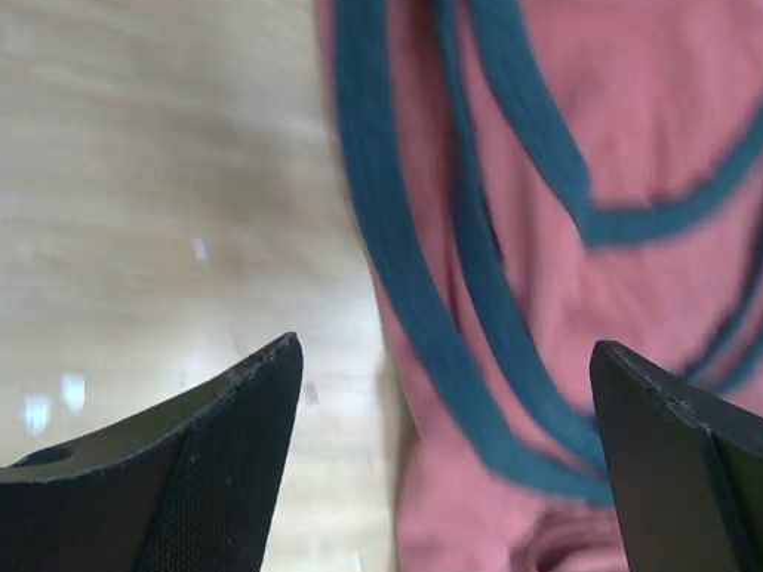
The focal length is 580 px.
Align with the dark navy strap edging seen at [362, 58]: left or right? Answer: For the dark navy strap edging seen at [362, 58], it's left.
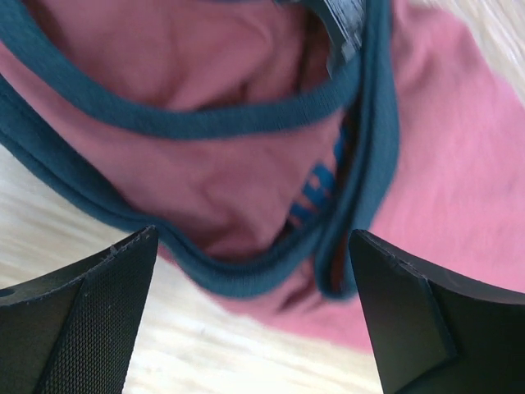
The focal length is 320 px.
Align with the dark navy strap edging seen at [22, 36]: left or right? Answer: For the dark navy strap edging seen at [22, 36], it's left.
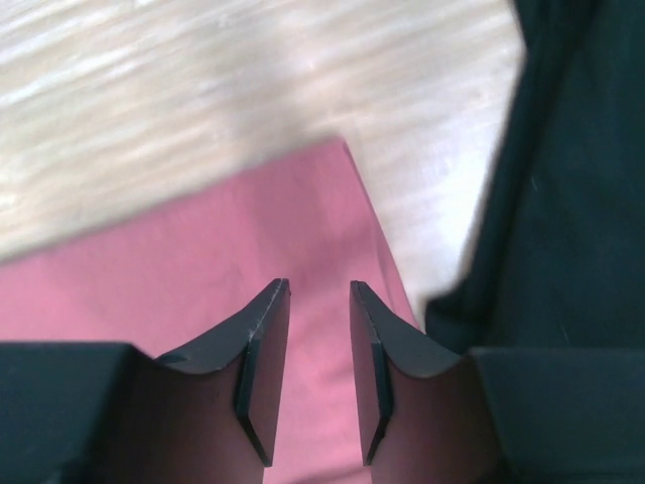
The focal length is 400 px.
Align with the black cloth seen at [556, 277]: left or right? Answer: For the black cloth seen at [556, 277], it's right.
